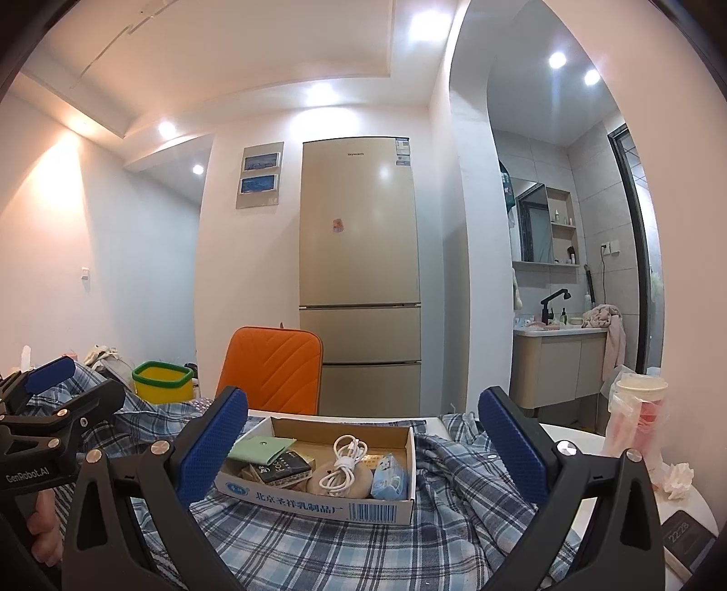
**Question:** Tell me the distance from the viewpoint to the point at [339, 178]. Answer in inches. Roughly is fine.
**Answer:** 47 inches

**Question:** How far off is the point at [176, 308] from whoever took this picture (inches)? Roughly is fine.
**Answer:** 112 inches

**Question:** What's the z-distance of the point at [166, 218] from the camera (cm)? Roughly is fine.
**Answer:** 258 centimeters

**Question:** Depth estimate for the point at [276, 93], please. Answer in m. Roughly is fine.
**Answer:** 1.51 meters

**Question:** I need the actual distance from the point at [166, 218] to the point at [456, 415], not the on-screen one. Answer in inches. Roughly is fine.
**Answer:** 137 inches

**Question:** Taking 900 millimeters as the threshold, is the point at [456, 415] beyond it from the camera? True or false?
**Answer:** False

